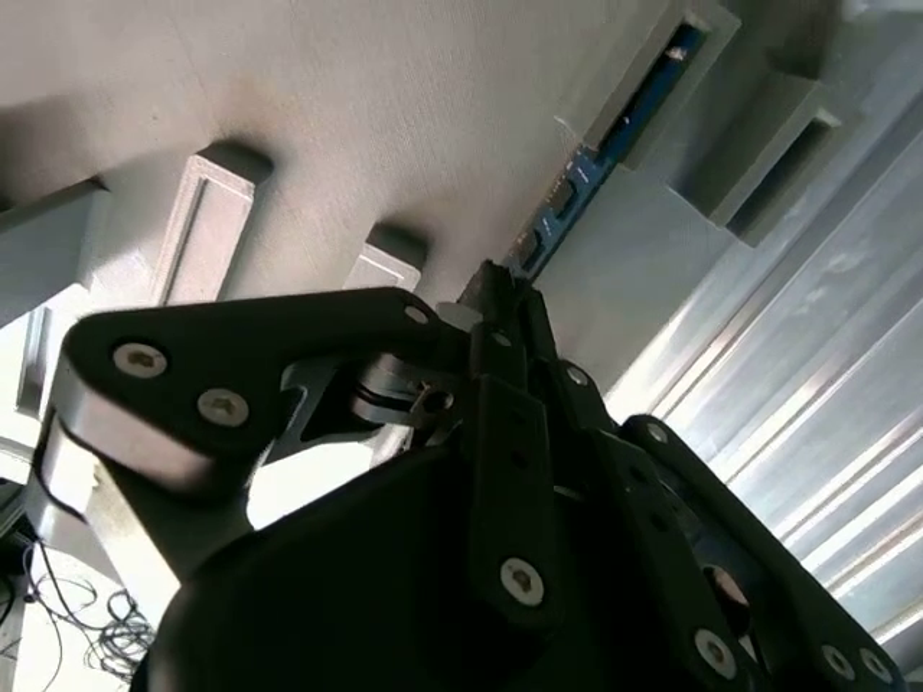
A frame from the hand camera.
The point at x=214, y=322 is 7.7 centimetres above the table.
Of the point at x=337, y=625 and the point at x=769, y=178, the point at x=337, y=625 is higher.
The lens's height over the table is 15.4 centimetres.
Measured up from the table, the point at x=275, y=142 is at 0.0 centimetres.
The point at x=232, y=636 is 12.3 centimetres above the table.
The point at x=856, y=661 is 10.7 centimetres above the table.
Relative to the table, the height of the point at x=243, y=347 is 8.0 centimetres.
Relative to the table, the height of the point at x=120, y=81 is 0.0 centimetres.
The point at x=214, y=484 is 10.3 centimetres above the table.
